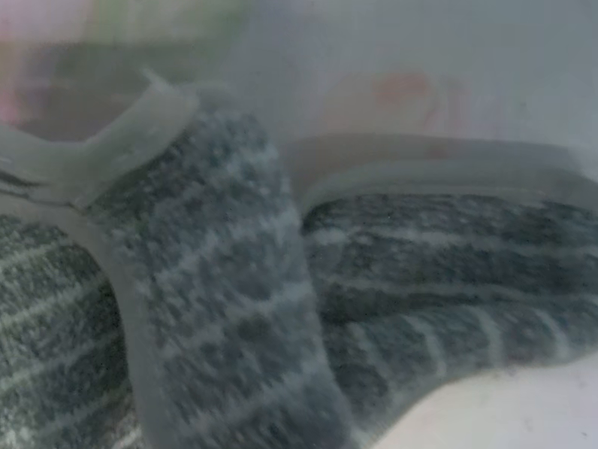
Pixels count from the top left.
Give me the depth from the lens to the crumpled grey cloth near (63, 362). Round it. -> ~10 centimetres.
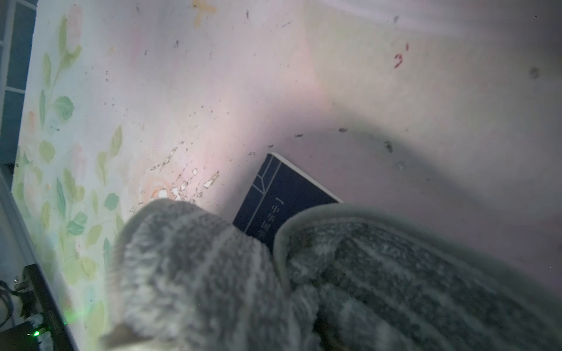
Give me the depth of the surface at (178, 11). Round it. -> ~13 centimetres.
